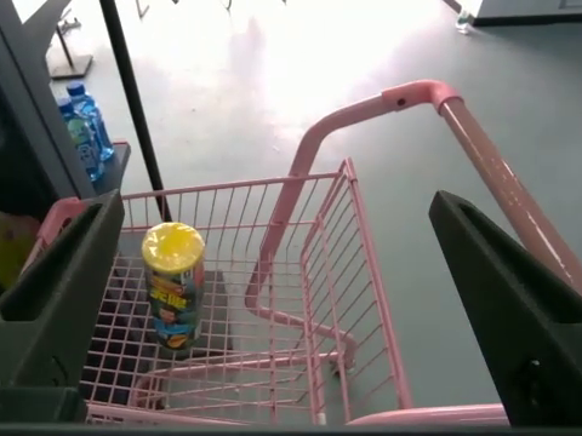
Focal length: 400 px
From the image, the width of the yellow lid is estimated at 2.7 inches.
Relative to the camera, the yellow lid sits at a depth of 17.4 inches.
